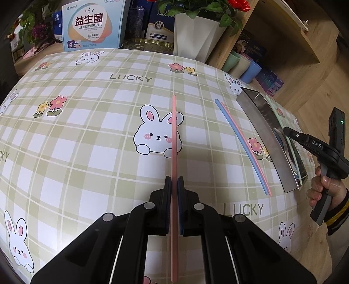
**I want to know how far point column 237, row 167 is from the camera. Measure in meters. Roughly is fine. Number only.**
0.21

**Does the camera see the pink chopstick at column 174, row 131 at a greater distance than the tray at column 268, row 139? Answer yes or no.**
no

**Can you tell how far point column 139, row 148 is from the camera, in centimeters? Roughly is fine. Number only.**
18

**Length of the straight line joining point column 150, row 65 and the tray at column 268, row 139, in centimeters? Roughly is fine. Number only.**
34

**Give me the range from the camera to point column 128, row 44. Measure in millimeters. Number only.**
403

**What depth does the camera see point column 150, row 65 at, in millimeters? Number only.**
300

